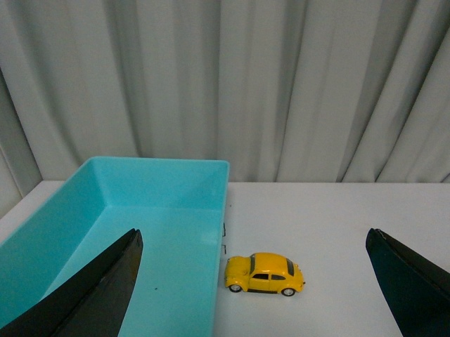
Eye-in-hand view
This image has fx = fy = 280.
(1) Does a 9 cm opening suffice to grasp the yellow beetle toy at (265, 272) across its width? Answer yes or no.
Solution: yes
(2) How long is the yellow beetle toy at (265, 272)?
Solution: About 10.3 cm, I think.
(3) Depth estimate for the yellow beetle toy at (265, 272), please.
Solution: Roughly 35.9 cm.
